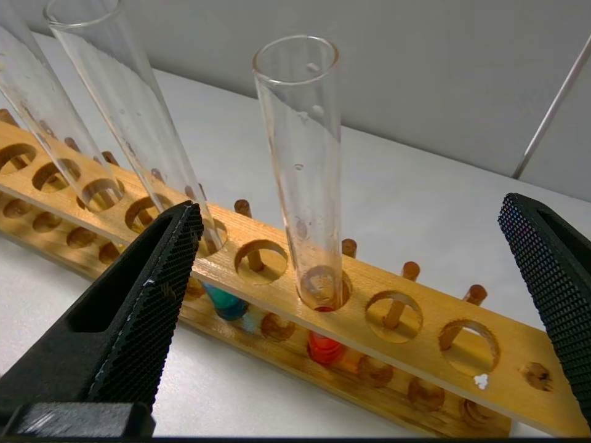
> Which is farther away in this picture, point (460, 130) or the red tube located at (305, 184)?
Point (460, 130)
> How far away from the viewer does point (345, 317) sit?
15.6 cm
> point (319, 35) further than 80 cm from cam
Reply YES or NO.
NO
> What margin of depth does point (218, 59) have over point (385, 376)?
17.3 cm
